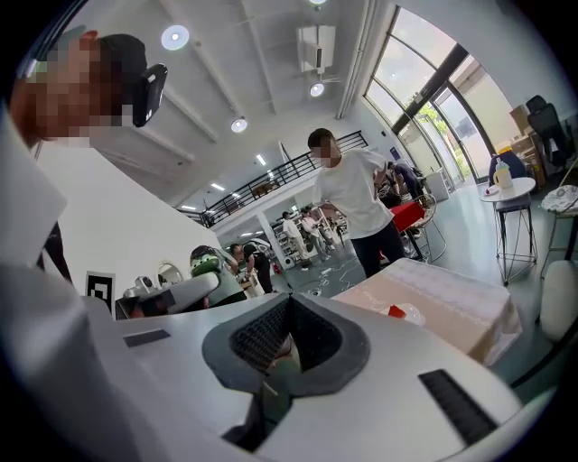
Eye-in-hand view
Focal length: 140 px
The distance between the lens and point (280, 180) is 548.0 centimeters.
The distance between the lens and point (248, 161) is 648.3 centimeters.
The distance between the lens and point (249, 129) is 509.0 centimeters.
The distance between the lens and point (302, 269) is 394.5 centimeters.
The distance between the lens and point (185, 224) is 247.5 centimeters.
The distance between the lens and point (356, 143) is 475.5 centimeters.
